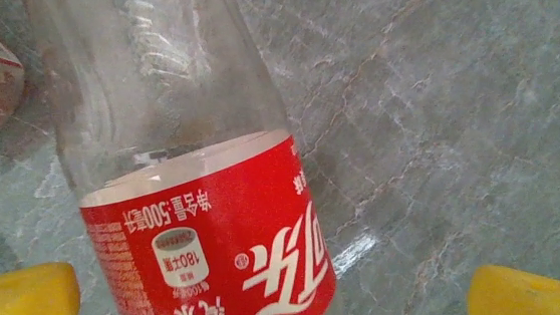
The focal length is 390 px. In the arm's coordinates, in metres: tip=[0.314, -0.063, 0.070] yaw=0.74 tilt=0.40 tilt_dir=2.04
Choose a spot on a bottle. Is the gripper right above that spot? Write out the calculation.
Bottle: at (204, 240)
Where the gripper would land: (274, 282)
Gap right in the image ≈ -0.015 m
Gap up in the image ≈ 0.013 m
Image right, in the arm's axes = (cos(yaw), sin(yaw)) = (cos(0.74), sin(0.74)) = (0.738, 0.674)
Image up, in the arm's axes = (-sin(yaw), cos(yaw)) = (-0.674, 0.738)
Move = gap right · image right + gap up · image up = -0.015 · (0.738, 0.674) + 0.013 · (-0.674, 0.738) = (-0.020, -0.001) m
New position = tip + move = (0.314, -0.063) + (-0.020, -0.001) = (0.294, -0.064) m
Distance to move = √((-0.020)² + (-0.001)²) = 0.02002 m
Lined up (within 0.02 m)? 0.02002 ≥ 0.02, so no
